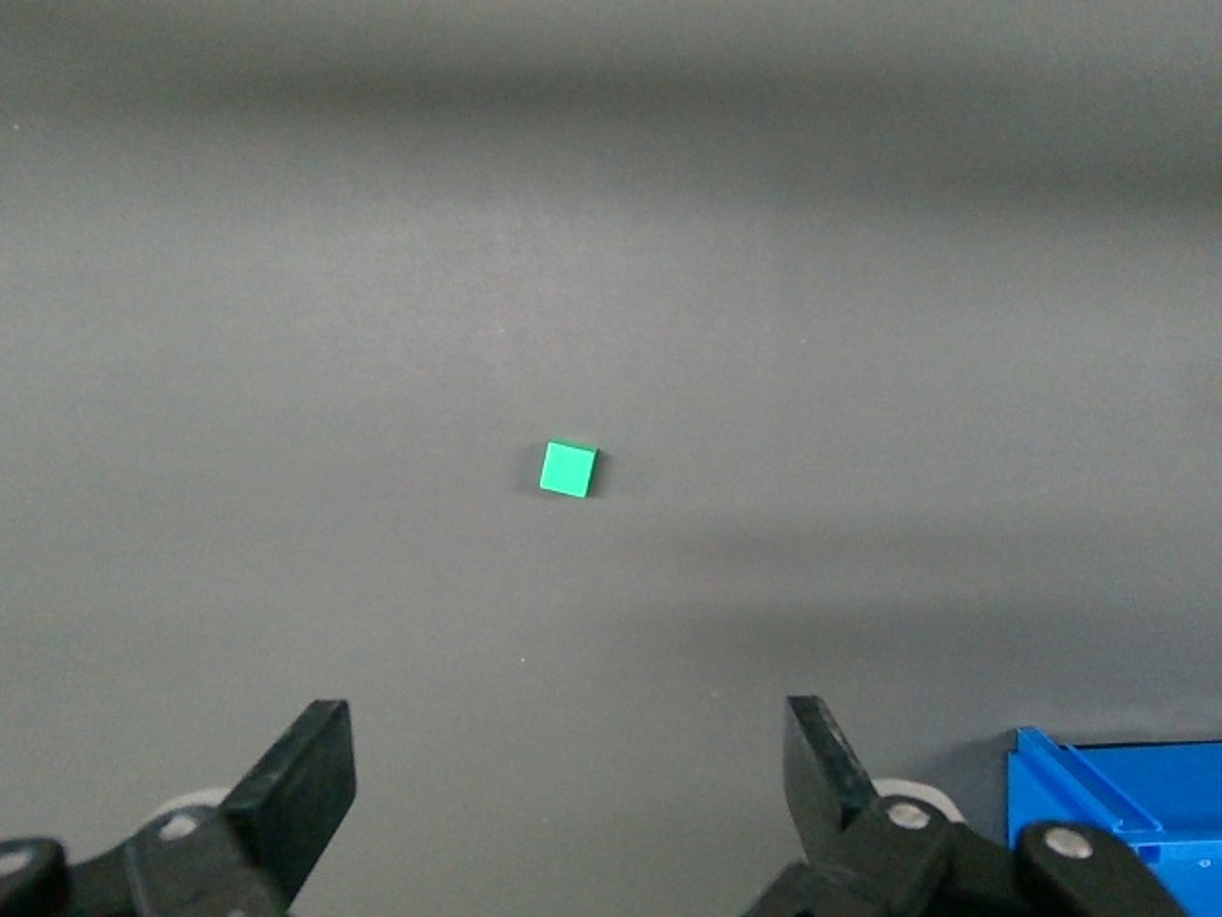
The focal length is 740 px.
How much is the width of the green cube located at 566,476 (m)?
~0.039 m.
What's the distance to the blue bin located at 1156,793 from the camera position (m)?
~0.525 m.
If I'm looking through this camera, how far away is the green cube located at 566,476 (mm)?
~574 mm.
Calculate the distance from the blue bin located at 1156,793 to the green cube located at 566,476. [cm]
~48.4 cm.
